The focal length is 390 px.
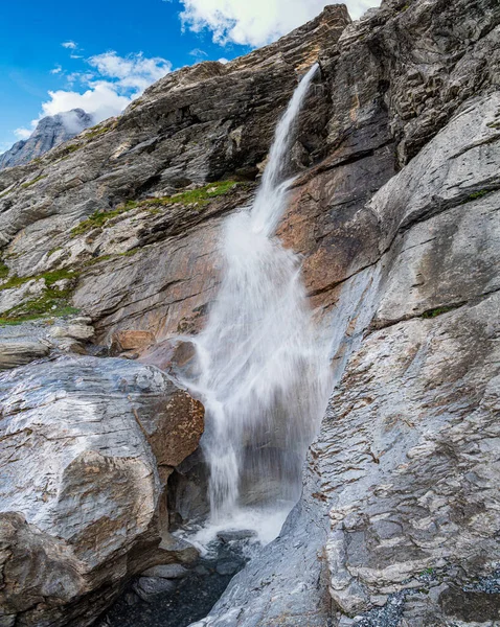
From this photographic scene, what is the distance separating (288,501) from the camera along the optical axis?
922 cm

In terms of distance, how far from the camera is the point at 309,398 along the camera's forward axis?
983cm

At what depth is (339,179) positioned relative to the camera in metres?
15.7

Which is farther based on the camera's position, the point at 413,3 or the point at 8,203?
the point at 8,203

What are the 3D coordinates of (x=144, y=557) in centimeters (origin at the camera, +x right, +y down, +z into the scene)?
(-198, 461, 744)

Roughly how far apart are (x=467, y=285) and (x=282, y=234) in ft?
33.6

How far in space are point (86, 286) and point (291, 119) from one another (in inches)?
568

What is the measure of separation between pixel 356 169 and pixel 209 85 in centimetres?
1805

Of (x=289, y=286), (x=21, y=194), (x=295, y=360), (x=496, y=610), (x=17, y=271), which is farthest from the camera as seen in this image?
(x=21, y=194)

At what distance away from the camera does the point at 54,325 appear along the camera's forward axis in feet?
57.2

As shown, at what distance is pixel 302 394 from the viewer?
998 centimetres

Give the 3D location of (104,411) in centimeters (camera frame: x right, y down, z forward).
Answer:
(-291, 195, 786)

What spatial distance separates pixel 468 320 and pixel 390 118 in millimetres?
11525

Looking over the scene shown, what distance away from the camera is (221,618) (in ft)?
18.9

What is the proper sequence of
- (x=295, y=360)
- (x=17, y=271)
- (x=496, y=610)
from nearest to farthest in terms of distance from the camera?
(x=496, y=610) < (x=295, y=360) < (x=17, y=271)

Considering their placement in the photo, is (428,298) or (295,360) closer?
(428,298)

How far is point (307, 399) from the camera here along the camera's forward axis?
388 inches

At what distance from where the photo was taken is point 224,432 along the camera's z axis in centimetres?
1030

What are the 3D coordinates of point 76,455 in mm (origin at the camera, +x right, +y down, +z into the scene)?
(-2949, 2414, 6715)

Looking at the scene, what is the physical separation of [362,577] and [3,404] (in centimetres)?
767

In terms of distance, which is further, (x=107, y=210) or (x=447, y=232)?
(x=107, y=210)

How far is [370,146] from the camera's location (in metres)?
15.7

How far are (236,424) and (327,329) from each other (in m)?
3.48
